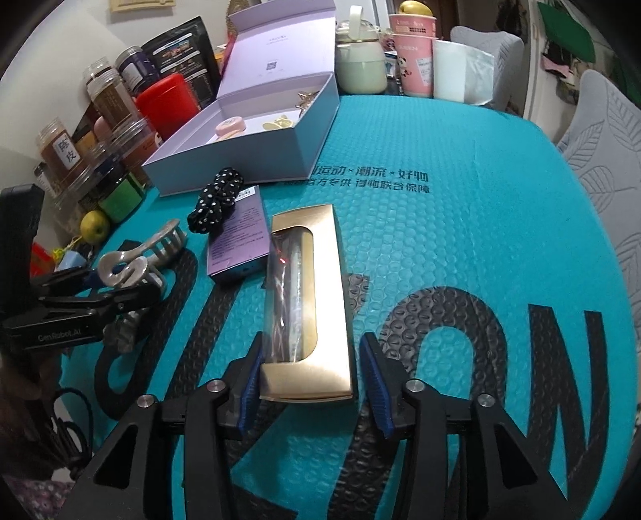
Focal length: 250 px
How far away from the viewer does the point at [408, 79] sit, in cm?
33 cm.
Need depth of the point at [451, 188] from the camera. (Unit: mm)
185 mm.
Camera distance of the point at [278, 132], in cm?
19 cm.
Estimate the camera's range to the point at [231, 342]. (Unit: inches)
6 in.
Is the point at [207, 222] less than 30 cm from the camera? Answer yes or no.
Yes.
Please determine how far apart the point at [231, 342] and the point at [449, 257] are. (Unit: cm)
16 cm.
